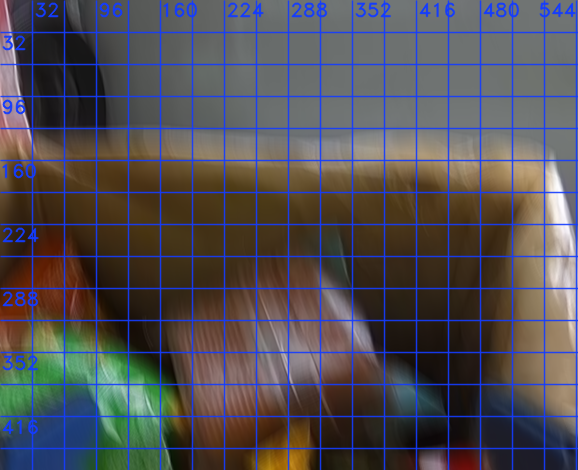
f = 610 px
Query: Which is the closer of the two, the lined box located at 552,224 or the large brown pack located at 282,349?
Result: The lined box.
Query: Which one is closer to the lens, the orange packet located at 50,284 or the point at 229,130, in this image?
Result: The orange packet located at 50,284.
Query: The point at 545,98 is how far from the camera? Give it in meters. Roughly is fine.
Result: 1.3 m.
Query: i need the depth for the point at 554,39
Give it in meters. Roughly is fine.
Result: 1.2 m.
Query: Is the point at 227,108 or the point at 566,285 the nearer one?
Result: The point at 566,285.
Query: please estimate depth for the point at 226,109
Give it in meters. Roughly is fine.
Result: 1.5 m.
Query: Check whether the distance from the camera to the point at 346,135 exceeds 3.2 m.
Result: No.
